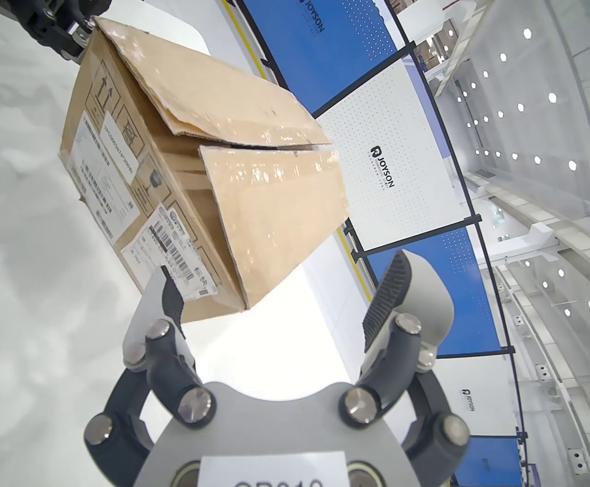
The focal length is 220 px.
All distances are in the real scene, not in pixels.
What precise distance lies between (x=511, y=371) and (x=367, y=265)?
1829 millimetres

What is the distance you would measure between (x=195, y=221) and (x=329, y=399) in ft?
0.44

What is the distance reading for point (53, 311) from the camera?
19.7cm

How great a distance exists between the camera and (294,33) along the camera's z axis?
6.327 ft

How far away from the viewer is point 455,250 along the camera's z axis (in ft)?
6.67

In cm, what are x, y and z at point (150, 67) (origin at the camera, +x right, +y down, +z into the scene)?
(-9.8, -13.0, 14.6)

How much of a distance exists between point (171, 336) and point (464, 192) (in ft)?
7.86

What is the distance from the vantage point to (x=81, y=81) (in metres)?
0.17

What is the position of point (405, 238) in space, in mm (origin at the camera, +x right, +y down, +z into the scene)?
(1195, -90, 2229)

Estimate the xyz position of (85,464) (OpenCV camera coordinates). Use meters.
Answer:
(-0.185, 0.195, 0.183)

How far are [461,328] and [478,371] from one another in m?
0.58

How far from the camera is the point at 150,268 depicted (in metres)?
0.22

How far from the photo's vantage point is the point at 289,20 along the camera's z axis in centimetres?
189.2

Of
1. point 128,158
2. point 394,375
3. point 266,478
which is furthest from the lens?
point 128,158

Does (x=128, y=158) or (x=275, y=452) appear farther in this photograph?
(x=128, y=158)

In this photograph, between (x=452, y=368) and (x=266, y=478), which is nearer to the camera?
(x=266, y=478)

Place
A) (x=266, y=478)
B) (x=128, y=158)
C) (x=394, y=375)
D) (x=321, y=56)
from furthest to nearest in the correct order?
(x=321, y=56), (x=128, y=158), (x=394, y=375), (x=266, y=478)

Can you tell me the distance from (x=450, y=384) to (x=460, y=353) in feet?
1.61

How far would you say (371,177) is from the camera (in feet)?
7.06

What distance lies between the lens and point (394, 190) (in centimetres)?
209.9

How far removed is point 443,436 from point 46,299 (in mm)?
302

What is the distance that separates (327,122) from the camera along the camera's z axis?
213.9 cm
